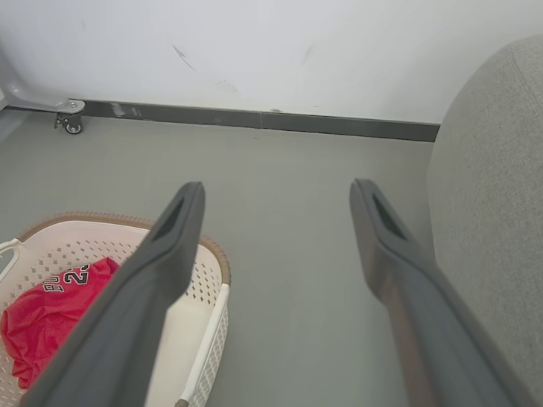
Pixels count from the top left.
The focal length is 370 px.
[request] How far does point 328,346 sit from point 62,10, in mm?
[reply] 769mm
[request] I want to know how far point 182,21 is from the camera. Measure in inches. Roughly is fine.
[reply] 25in
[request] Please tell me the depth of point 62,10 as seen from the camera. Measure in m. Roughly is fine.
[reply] 0.67m
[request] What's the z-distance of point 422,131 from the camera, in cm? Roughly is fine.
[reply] 74cm
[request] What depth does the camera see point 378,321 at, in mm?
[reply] 519mm
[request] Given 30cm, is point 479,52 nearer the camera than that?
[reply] no
